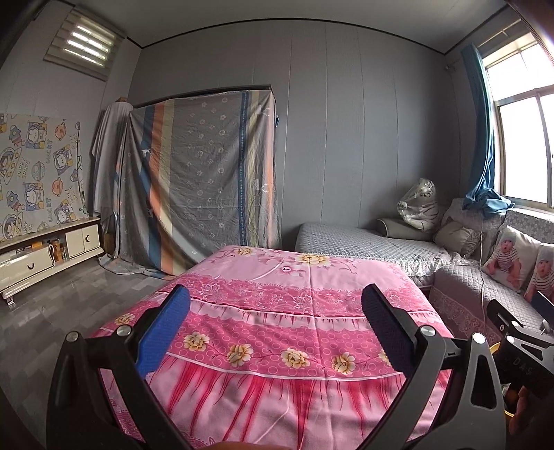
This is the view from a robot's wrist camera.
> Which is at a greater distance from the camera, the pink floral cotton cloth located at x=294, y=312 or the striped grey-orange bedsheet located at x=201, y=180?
The striped grey-orange bedsheet
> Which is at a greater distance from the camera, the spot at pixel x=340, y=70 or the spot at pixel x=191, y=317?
The spot at pixel x=340, y=70
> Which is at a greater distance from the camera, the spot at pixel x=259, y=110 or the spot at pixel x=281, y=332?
The spot at pixel x=259, y=110
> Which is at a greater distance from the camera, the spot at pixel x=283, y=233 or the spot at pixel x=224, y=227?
The spot at pixel x=283, y=233
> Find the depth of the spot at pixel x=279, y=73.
1.88 meters
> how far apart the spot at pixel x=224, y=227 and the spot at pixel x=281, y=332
1.39 meters
